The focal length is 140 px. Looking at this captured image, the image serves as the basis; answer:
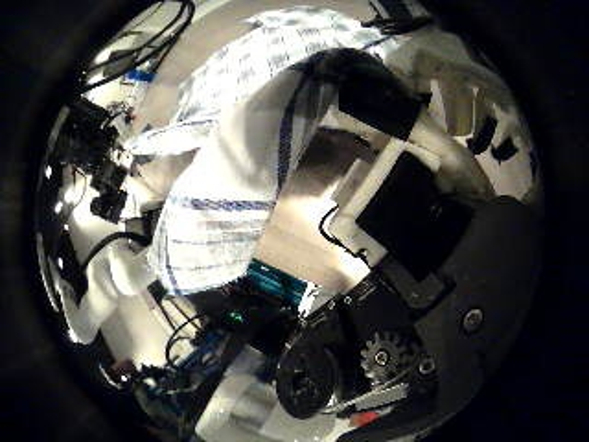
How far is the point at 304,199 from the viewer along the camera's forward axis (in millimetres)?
201

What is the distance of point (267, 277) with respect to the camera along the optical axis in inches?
14.90

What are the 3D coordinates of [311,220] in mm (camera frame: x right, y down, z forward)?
(33, 4, 203)

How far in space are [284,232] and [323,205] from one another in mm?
77

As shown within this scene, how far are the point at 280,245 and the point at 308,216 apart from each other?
72 millimetres

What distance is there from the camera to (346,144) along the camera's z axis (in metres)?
0.16

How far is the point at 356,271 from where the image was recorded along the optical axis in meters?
0.20

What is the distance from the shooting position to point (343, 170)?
17.2 centimetres

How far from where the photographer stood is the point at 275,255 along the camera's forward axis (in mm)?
241

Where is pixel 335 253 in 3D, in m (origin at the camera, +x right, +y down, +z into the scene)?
(0.070, 0.054, 0.201)

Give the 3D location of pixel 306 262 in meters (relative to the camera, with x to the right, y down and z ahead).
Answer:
(0.028, 0.075, 0.222)

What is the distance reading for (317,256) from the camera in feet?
0.70

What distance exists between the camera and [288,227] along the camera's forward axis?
220mm

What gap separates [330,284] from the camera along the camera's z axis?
216 mm
